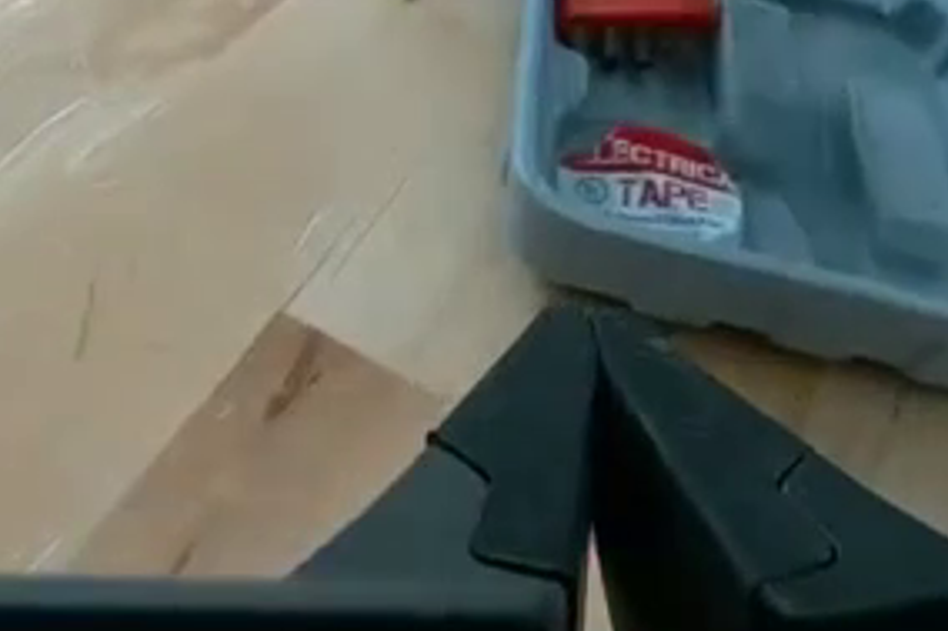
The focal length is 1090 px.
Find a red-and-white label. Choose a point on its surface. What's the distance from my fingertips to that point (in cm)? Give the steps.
Where the fingertips would meet: pixel (575, 358), depth ~ 11.0 cm
Red-and-white label: pixel (649, 178), depth ~ 20.7 cm
Forward = object depth - fingertip depth = 20.7 - 11.0 = 9.7 cm
Right of the fingertips ~ 2.3 cm
Down from the fingertips ~ -1.7 cm
Distance = sqrt(forward**2 + right**2 + down**2) = sqrt(9.7**2 + 2.3**2 + (-1.7)**2) = 10.1 cm
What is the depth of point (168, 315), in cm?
17.3
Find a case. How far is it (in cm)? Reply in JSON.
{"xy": [922, 228], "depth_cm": 21.7}
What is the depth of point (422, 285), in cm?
19.0
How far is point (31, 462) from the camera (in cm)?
15.0
